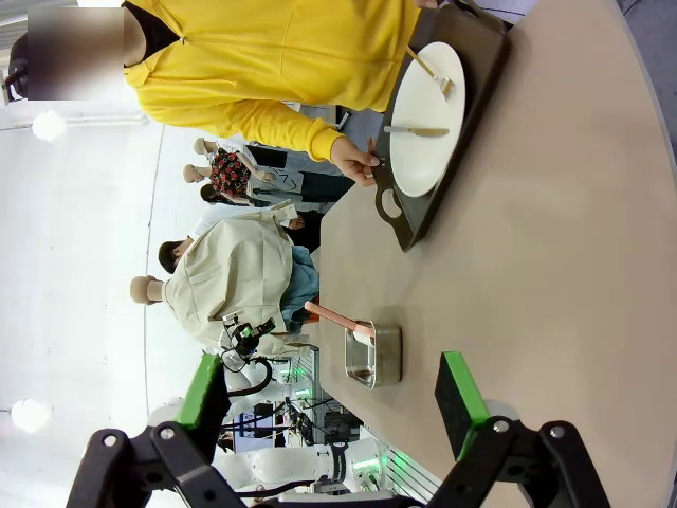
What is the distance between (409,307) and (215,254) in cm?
130.4

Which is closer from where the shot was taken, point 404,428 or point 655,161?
point 655,161

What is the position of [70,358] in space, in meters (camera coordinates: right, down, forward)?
(-3.319, 1.201, 3.793)

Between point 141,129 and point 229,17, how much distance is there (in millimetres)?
4799

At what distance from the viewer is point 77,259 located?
4002 millimetres

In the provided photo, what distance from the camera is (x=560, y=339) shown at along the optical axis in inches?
13.03

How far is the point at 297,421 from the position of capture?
2.269m

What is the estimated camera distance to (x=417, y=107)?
62.8 centimetres

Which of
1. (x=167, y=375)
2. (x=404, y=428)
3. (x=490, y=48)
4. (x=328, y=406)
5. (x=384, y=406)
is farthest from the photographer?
(x=167, y=375)

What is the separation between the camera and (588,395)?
0.285 meters

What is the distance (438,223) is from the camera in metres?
0.586

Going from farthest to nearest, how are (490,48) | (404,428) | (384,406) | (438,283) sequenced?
(384,406)
(404,428)
(438,283)
(490,48)

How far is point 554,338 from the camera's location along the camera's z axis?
339mm

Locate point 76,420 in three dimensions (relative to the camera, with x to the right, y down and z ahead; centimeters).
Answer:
(-328.1, 199.4, 368.1)

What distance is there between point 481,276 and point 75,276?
492.0cm

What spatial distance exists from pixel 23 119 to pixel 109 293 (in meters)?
2.884

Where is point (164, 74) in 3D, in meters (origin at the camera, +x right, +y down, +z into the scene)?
(-0.359, -0.381, 0.665)

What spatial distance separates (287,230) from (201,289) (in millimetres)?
581

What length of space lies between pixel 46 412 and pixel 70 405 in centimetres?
40.8

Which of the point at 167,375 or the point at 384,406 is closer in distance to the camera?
the point at 384,406

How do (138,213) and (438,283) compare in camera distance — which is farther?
(138,213)

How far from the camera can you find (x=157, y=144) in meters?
4.537

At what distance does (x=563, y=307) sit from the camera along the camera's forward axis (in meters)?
0.331
